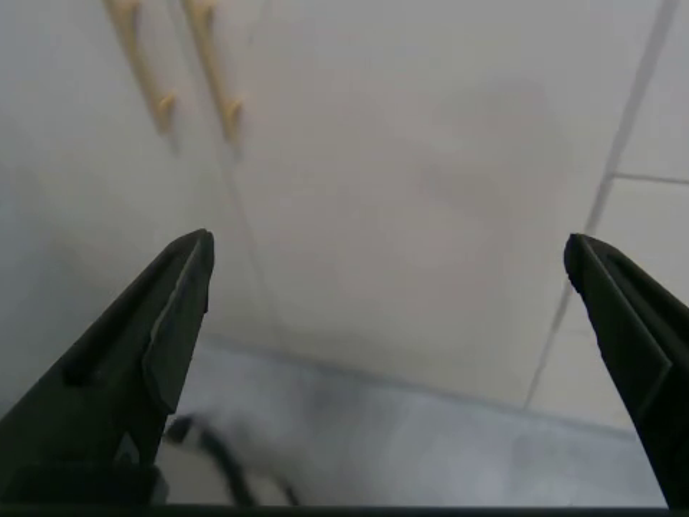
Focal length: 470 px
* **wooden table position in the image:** Not in view
* **farther object (the spot at pixel x=483, y=104 | the handles at x=213, y=72):** handles at x=213, y=72
* **viewer distance to the spot at pixel x=559, y=168 (millimeters):** 341
